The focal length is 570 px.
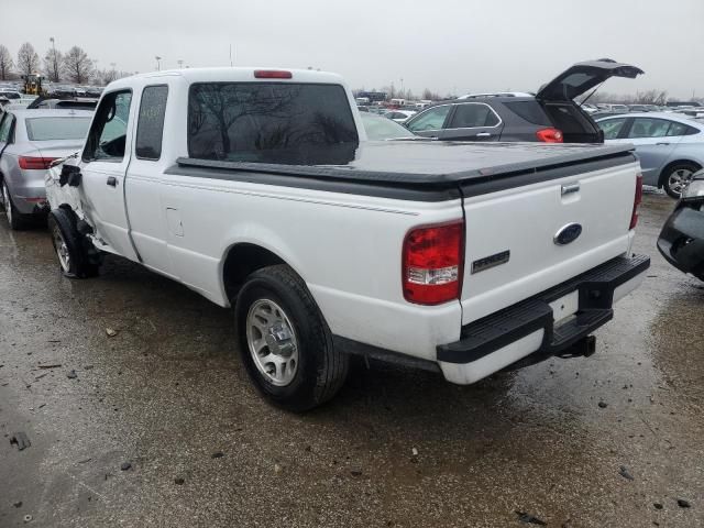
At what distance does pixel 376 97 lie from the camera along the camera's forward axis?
55.5 m

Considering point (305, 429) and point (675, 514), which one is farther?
point (305, 429)

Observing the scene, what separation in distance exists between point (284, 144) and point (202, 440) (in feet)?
7.10

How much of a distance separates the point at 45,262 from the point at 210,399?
13.9 feet

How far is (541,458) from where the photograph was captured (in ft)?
9.54

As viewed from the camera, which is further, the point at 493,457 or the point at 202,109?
the point at 202,109

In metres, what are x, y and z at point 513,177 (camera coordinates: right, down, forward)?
(0.74, -0.40, 2.62)

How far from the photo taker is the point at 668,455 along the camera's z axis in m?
2.88

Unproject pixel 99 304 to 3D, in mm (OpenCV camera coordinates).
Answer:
(-2313, 368, 5234)

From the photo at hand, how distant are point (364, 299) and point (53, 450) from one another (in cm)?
189

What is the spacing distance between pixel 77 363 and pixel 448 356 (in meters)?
2.88

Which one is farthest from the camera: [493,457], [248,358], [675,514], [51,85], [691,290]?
[51,85]

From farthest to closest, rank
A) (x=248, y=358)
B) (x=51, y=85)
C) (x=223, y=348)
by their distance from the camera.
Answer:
(x=51, y=85) > (x=223, y=348) > (x=248, y=358)

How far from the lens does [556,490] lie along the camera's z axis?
267cm

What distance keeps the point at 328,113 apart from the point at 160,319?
7.32ft

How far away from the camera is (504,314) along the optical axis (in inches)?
106

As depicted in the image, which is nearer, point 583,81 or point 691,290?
point 691,290

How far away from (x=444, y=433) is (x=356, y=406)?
56 cm

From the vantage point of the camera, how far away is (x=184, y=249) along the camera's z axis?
3.76 metres

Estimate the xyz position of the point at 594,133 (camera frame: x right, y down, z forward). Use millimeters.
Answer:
(3499, -1880, 8242)

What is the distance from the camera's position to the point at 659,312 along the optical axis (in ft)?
15.8

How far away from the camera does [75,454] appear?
2.98m

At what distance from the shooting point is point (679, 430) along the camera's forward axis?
122 inches
